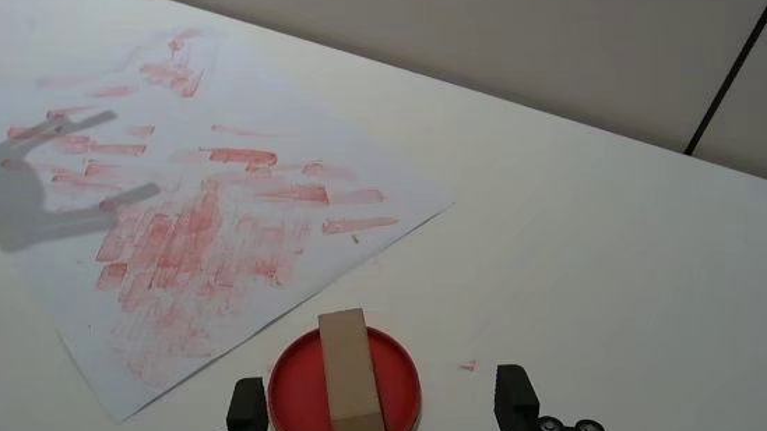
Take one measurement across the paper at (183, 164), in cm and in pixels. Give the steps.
Physical size ≈ 21.3 cm
Edge pixels: (22, 269), (297, 91)
Apparent size = √((297 − 22)² + (269 − 91)²) = 328 px
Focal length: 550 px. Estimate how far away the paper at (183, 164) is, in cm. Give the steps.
Depth = focal length × physical size ÷ apparent size = 550 × 21.3 ÷ 328 = 35.7 cm
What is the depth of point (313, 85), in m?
0.408
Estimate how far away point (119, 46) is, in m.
0.436
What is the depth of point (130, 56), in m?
0.425
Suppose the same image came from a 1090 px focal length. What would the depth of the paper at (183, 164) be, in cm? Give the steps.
Depth = focal length × physical size ÷ apparent size = 1090 × 21.3 ÷ 328 = 70.8 cm
